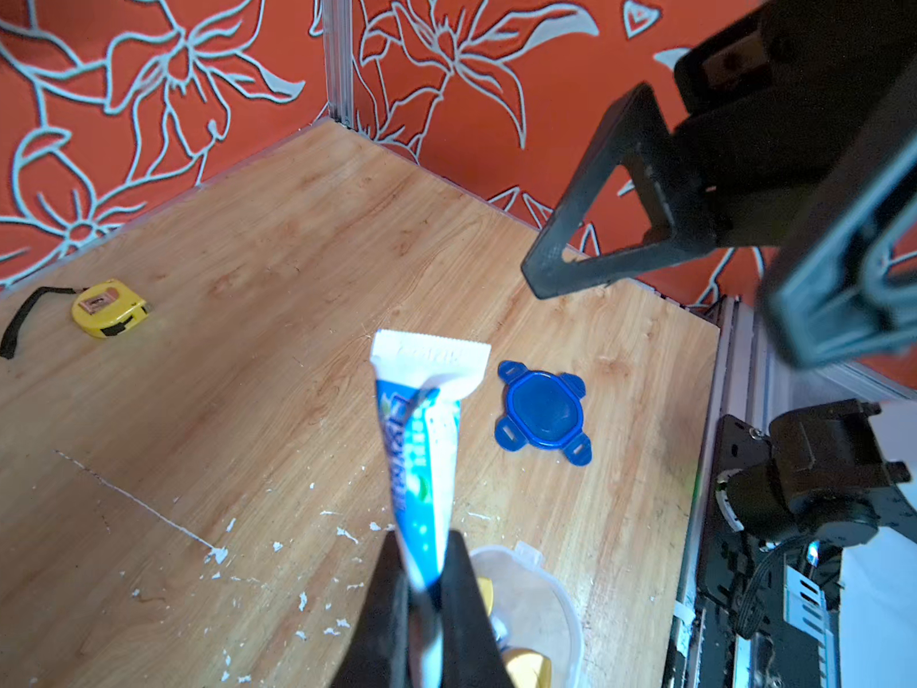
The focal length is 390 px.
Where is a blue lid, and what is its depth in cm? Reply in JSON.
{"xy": [543, 419], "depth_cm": 41.3}
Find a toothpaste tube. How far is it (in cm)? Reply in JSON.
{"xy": [409, 380], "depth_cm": 7.7}
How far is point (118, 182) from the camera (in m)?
0.486
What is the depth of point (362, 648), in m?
0.062
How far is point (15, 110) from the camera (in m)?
0.378
